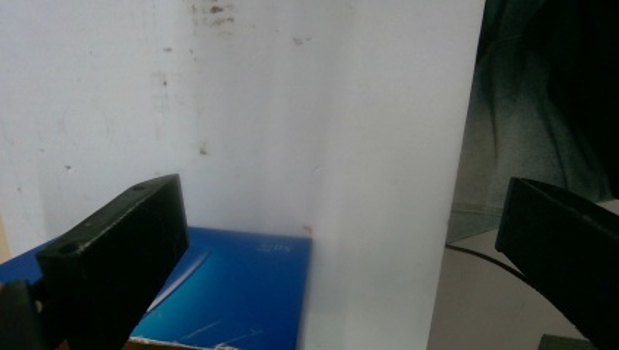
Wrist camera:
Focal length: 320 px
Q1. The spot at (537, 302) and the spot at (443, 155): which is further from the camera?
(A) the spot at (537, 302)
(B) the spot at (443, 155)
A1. (A)

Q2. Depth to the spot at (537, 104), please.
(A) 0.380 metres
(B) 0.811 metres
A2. (A)

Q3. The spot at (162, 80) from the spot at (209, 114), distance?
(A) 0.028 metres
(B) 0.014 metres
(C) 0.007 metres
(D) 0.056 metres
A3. (D)

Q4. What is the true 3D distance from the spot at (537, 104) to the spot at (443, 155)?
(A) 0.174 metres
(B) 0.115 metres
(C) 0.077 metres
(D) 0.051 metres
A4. (A)

